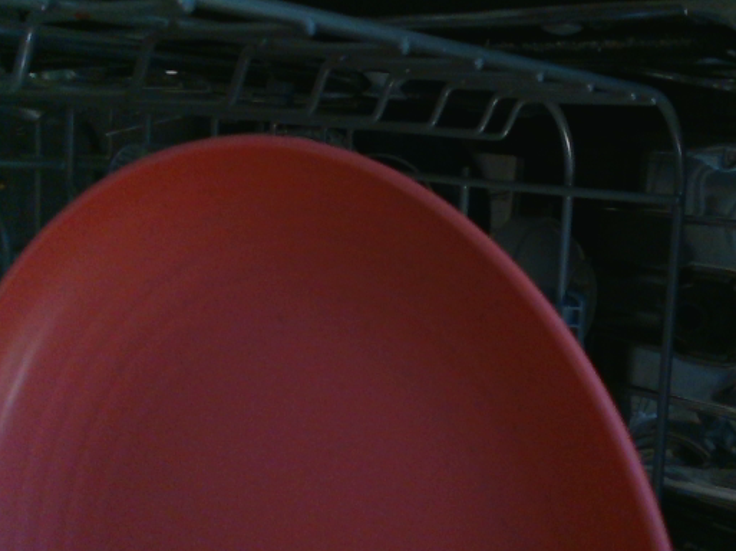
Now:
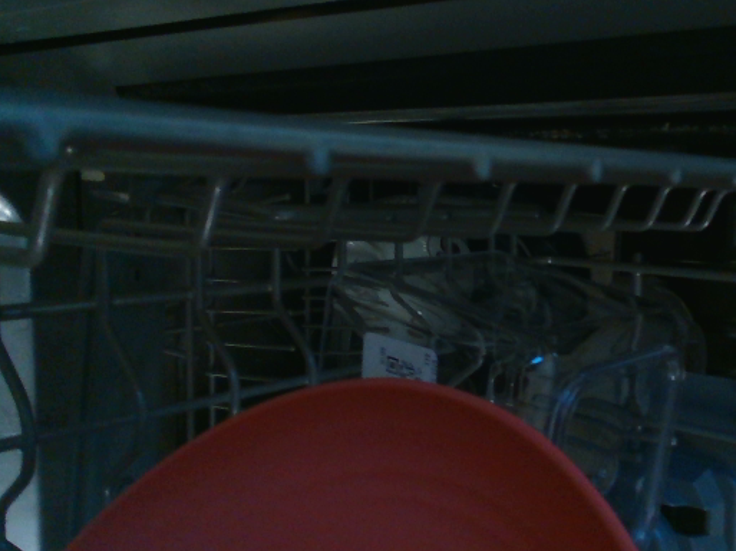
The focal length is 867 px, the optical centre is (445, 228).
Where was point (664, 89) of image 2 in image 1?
[471, 5]
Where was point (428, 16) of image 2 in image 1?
out of view
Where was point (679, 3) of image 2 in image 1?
out of view
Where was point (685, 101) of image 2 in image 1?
[490, 17]
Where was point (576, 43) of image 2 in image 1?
out of view
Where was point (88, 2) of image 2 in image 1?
out of view
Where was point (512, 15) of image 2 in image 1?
out of view
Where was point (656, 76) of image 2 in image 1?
out of view
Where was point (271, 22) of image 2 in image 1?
out of view
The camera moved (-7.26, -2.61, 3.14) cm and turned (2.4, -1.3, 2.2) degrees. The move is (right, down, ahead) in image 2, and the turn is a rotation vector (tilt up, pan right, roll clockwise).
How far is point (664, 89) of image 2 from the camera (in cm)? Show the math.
In image 1: (471, 5)
Lens distortion: small
Corrected for the turn = (471, 5) rotated by (-2.4, 1.3, -2.2) degrees = (483, 42)
Shift in x = 483 - 664 = -181 px
Pixels from centre = 483 - 445 = 38 px
Depth = (focal length * move right - pixels from centre * move ahead) / shift = (867 * (-7.26) - 38 * 3.14) / (-181) = (-6294.42 - 119.32) / (-181) = -6413.74 / (-181) = 35.4 cm
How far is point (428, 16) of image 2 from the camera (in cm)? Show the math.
In image 1: out of view, so can't triangulate
Depth by eye ≈ 41.3 cm
